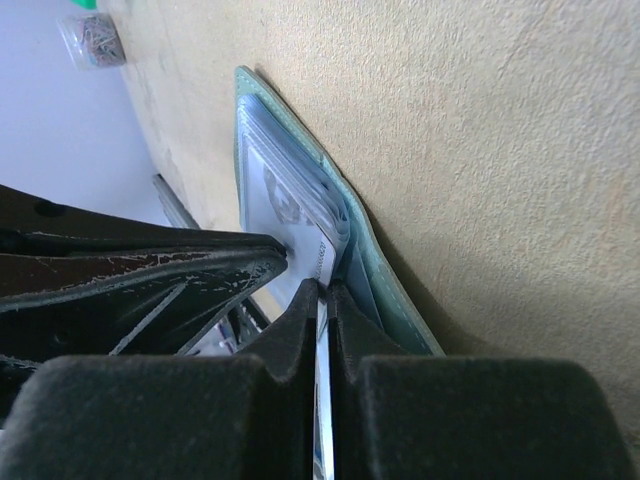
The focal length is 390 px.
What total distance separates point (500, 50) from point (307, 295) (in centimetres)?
8.2

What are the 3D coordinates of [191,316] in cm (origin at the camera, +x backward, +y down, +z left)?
(-15.5, 2.8, 5.4)

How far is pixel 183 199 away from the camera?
0.489 meters

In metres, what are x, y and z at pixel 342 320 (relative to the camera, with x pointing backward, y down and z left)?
(-0.100, 0.019, -0.004)

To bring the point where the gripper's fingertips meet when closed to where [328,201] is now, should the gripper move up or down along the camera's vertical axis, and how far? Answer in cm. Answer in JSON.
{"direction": "up", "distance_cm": 3.0}

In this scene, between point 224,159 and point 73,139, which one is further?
point 73,139

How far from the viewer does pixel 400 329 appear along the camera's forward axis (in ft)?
0.382

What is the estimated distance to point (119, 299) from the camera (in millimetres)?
136

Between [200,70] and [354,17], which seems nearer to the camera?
[354,17]

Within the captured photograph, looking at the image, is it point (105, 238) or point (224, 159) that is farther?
point (224, 159)

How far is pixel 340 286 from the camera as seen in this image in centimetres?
13.1

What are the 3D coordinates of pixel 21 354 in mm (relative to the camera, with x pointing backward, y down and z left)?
(-122, 34, 96)

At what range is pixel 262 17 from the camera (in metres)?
0.134

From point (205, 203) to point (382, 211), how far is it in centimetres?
28.0

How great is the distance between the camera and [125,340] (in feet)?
0.464

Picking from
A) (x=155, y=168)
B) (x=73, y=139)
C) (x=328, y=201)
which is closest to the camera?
(x=328, y=201)

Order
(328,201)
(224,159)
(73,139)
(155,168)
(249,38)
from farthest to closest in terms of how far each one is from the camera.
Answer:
(155,168) → (73,139) → (224,159) → (249,38) → (328,201)

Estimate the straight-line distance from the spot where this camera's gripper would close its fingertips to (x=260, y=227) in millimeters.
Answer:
42

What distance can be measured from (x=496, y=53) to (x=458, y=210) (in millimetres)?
33

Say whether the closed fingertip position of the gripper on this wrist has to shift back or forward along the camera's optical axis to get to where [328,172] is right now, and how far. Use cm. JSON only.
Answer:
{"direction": "back", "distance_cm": 2.0}

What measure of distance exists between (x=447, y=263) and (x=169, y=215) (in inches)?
25.26

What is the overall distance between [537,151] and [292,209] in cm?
8.6

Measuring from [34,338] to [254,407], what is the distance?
130 millimetres

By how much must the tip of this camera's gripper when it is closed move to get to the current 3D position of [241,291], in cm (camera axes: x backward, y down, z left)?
(-0.3, 0.2, 3.2)

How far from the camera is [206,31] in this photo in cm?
18.8

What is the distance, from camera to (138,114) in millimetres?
579

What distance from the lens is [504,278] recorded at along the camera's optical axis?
0.273 ft
